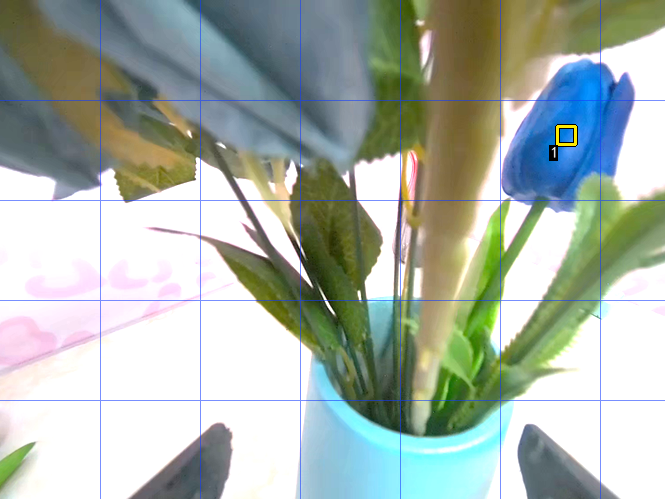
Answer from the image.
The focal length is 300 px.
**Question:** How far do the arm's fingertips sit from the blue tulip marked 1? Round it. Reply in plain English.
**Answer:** 5 in, roughly.

